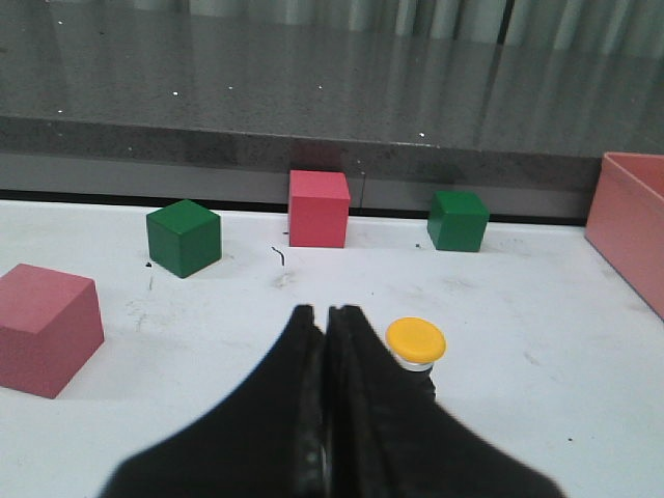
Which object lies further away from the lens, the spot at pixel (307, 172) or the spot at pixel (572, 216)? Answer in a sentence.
The spot at pixel (572, 216) is the more distant one.
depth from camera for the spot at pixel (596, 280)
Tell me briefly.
Roughly 21.1 in.
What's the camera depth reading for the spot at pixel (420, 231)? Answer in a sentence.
It's about 23.1 in away.
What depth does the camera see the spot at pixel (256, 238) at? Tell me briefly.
Depth: 21.3 in.
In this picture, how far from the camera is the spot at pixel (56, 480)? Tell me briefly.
About 11.4 in.
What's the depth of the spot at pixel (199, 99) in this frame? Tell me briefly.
Around 24.2 in.
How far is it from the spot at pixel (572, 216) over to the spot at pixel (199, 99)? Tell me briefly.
~18.9 in
